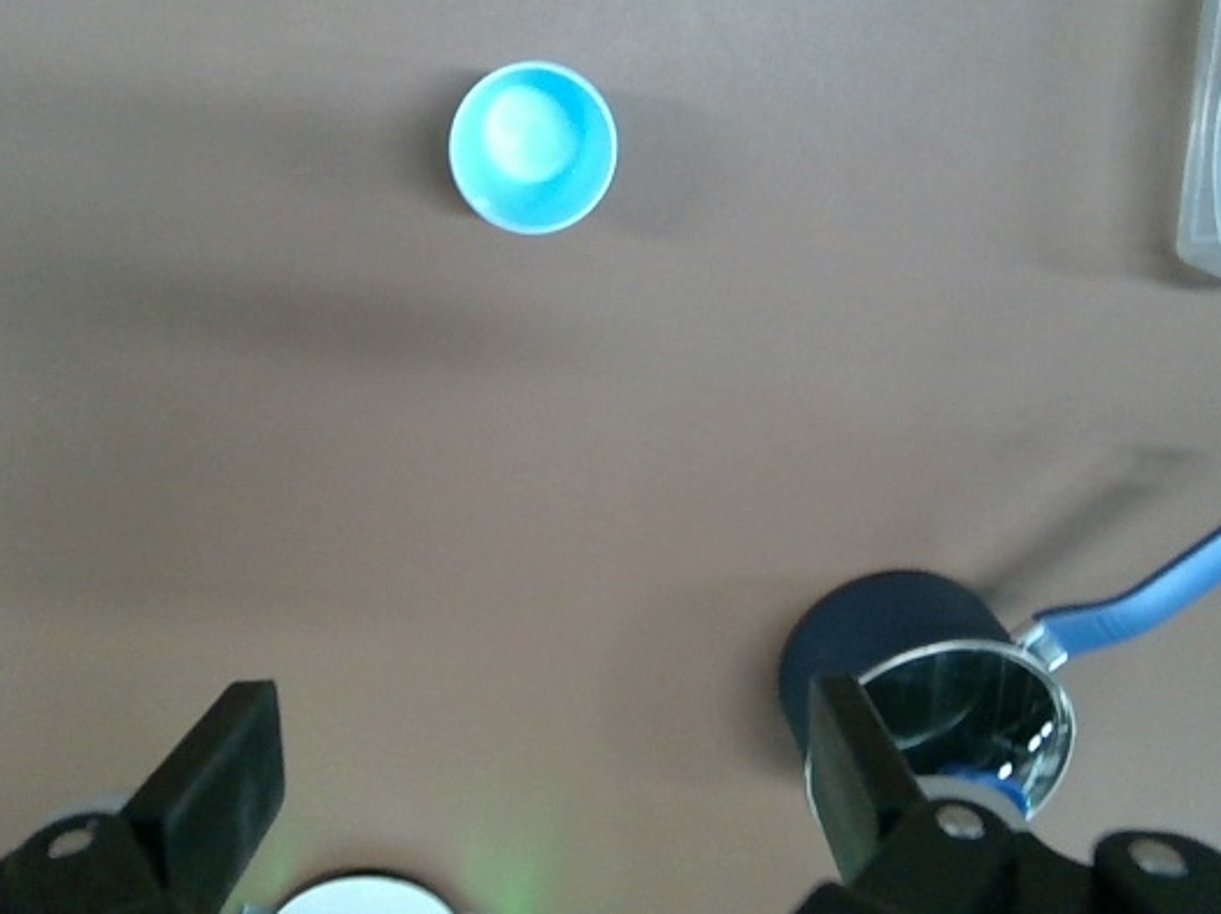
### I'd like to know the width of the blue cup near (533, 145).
about 8.3 centimeters

